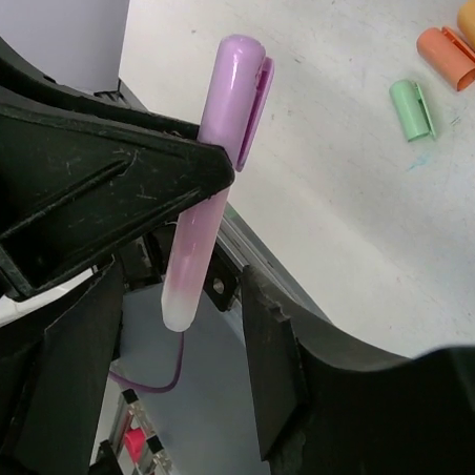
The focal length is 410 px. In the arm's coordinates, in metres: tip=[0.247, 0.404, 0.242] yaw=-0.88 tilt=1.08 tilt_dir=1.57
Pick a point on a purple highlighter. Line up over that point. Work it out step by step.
Purple highlighter: at (244, 69)
Going straight down, the gripper lands at: (463, 201)
Offset right in the image: about 0.013 m (measured in the arm's xy plane; from this camera angle, the point appears left of the landing spot)
Offset up in the image: about 0.070 m
Image right, in the arm's axes = (cos(yaw), sin(yaw)) = (cos(-0.88), sin(-0.88)) = (0.637, -0.771)
Image up, in the arm's axes = (-sin(yaw), cos(yaw)) = (0.771, 0.637)
Move = offset right * image right + offset up * image up = 0.013 * (0.637, -0.771) + 0.070 * (0.771, 0.637) = (0.062, 0.035) m
New position = tip + move = (0.247, 0.404) + (0.062, 0.035) = (0.309, 0.439) m
Length of the move = sqrt(0.062^2 + 0.035^2) = 0.071 m
Lined up to begin with (within 0.02 m)? 0.071 >= 0.02, so no
